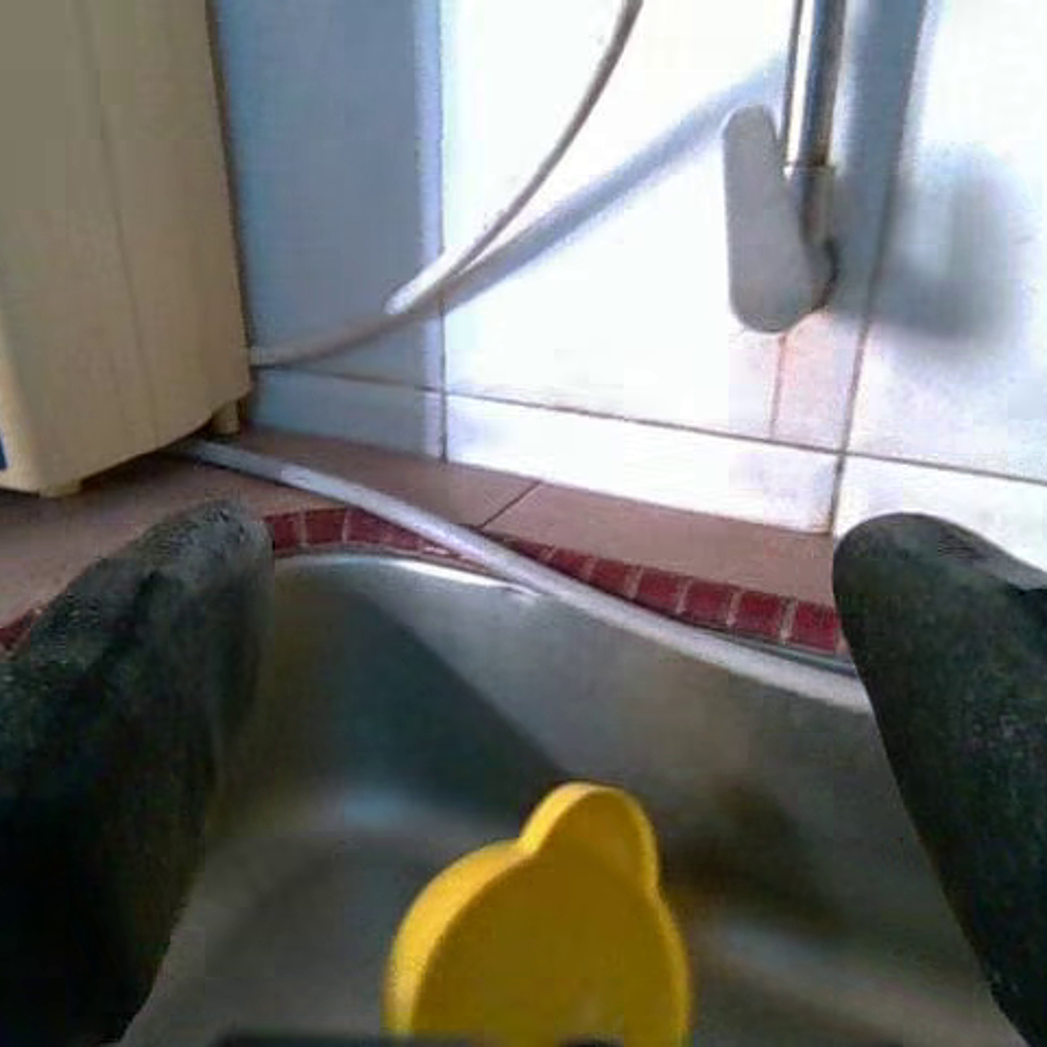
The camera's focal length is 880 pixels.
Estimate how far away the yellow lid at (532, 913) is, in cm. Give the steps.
True span ≈ 9.2 cm
Edge pixels: (406, 913), (672, 913)
Span in pixels = 672 - 406 = 266 px
Distance = focal length * true span / span in pixels = 880 * 9.2 / 266 = 30.4 cm
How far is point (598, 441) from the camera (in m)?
0.405
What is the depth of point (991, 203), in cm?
30.4
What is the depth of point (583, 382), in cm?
40.0
